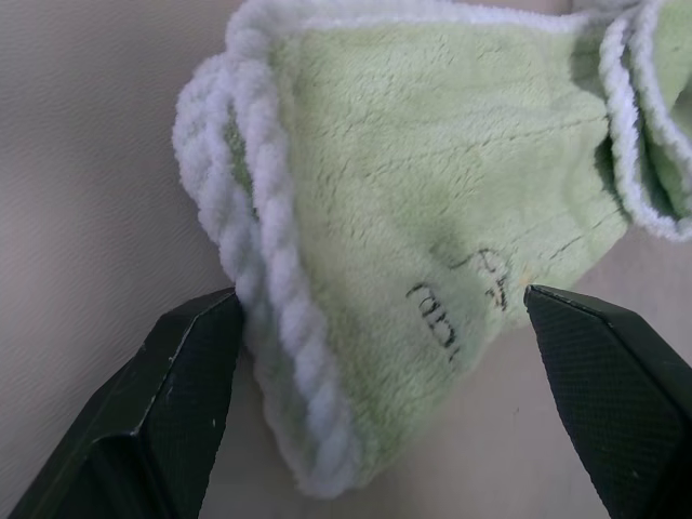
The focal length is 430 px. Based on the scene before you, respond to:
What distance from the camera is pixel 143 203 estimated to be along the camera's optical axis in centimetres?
8.8

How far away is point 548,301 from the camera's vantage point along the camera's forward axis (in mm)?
93

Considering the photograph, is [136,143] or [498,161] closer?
[136,143]

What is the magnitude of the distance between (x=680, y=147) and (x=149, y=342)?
0.199m

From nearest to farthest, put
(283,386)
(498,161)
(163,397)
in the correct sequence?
(163,397) → (283,386) → (498,161)

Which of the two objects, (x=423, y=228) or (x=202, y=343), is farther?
(x=423, y=228)

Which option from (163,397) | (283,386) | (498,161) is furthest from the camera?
(498,161)

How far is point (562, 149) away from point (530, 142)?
22mm

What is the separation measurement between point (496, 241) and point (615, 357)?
0.203 feet

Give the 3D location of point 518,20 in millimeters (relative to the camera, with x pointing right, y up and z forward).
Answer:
(60, 84, 146)

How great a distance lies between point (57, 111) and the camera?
0.082 meters

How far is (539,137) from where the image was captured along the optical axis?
0.138 meters

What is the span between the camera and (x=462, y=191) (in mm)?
120

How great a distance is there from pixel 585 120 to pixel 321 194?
0.388 ft

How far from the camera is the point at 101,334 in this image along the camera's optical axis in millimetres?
85

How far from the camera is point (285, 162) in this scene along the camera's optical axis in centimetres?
8.7

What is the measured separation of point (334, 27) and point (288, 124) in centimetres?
3.3

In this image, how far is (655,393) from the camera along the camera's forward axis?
6.1 centimetres

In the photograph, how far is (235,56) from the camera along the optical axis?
0.276ft

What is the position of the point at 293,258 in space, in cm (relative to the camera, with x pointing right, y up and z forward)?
(-1.0, 0.0, 8.3)

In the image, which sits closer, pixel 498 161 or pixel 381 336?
pixel 381 336

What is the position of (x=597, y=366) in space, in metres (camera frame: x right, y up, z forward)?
(0.045, -0.019, 0.075)

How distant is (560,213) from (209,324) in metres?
0.132
